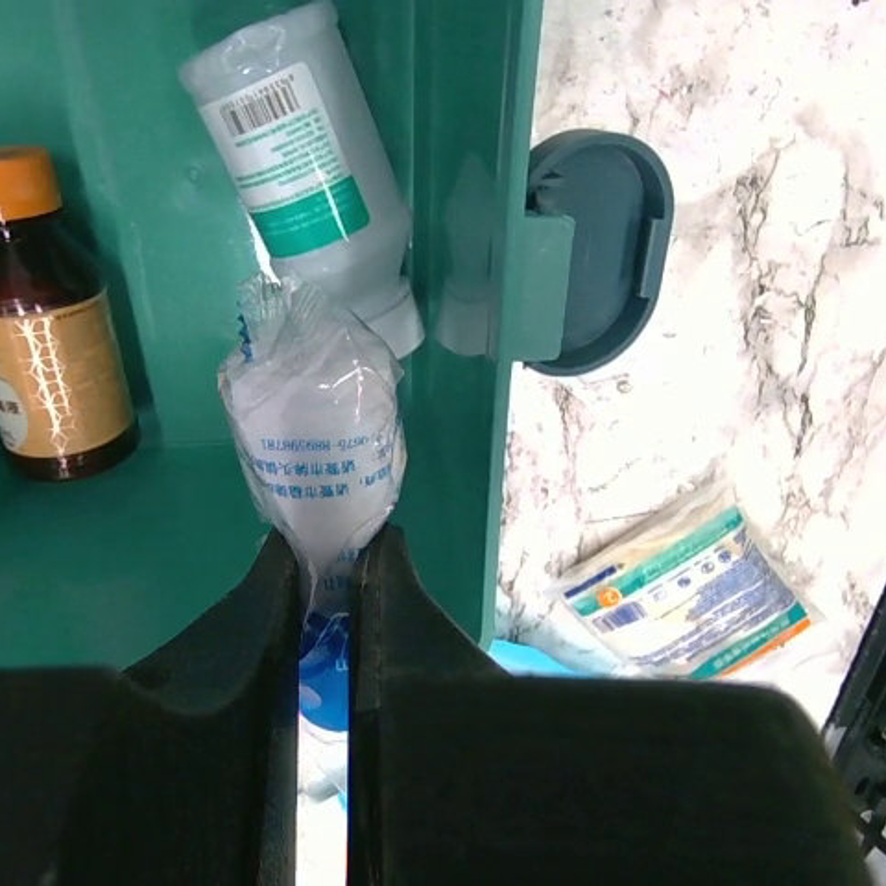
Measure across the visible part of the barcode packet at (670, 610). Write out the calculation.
True size ≈ 7.7 cm
Opposite edges: (611, 650), (759, 552)
Size in pixels = √((759 − 611)² + (650 − 552)²) = 178 px
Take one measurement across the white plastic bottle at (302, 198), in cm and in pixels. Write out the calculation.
True size ≈ 4.1 cm
Opposite edges: (253, 217), (390, 167)
Size in pixels = √((390 − 253)² + (217 − 167)²) = 146 px
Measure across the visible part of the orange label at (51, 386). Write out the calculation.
True size ≈ 4.7 cm
Opposite edges: (34, 312), (67, 454)
Size in pixels = √((67 − 34)² + (454 − 312)²) = 146 px
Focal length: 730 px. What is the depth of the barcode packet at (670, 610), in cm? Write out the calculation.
Depth = focal length × true size ÷ size in pixels = 730 × 7.7 ÷ 178 = 31.6 cm
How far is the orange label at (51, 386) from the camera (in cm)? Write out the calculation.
Depth = focal length × true size ÷ size in pixels = 730 × 4.7 ÷ 146 = 23.5 cm
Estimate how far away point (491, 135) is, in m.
0.130
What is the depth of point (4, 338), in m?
0.212
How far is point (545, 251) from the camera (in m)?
0.128
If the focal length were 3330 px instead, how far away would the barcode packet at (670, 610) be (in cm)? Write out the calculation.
Depth = focal length × true size ÷ size in pixels = 3330 × 7.7 ÷ 178 = 144.1 cm
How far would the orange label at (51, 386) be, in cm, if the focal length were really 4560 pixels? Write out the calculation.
Depth = focal length × true size ÷ size in pixels = 4560 × 4.7 ÷ 146 = 146.8 cm
